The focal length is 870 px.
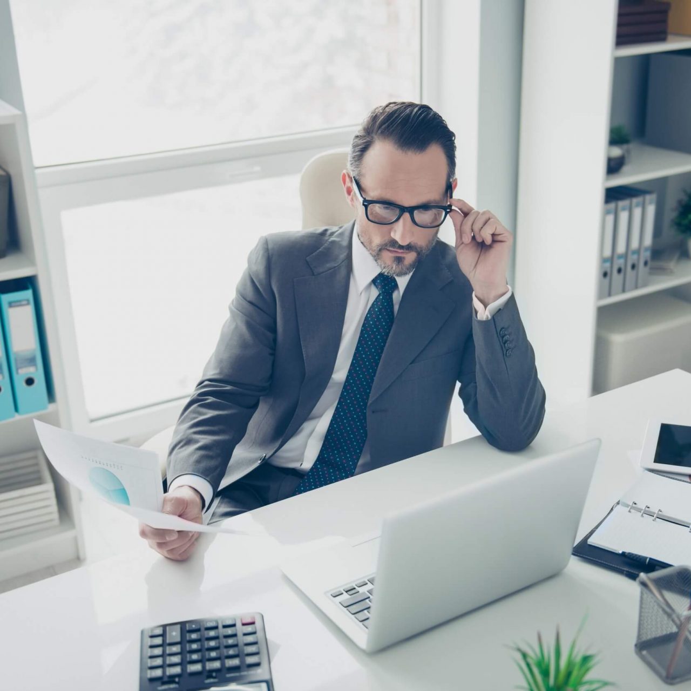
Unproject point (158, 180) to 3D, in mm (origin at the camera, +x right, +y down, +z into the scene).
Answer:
(-593, -525, 2754)

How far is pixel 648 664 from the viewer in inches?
40.8

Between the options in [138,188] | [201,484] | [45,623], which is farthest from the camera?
[138,188]

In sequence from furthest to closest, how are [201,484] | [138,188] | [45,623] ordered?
[138,188], [201,484], [45,623]

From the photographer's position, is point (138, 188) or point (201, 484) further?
point (138, 188)

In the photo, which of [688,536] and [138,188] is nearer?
[688,536]

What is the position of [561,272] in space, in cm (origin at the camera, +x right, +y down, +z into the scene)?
(73, -25, 294)

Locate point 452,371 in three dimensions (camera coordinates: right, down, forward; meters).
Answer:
(0.21, 0.05, 1.70)

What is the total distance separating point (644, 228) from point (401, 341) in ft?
5.45

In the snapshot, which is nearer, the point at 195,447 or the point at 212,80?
the point at 195,447

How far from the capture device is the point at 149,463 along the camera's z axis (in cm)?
116

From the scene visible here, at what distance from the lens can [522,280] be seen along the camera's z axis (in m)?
3.12

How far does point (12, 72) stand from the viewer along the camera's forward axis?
2295 mm

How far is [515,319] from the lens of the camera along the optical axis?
1569 mm

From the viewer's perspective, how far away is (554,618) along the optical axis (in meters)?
1.13

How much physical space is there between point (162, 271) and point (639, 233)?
5.41ft

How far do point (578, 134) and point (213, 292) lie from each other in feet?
4.49

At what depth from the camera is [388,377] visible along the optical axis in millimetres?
1636

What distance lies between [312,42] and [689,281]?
1582 millimetres

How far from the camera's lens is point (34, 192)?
215cm

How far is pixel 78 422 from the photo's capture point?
9.50ft

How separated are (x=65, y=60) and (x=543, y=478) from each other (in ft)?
6.83

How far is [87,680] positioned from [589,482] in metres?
0.67
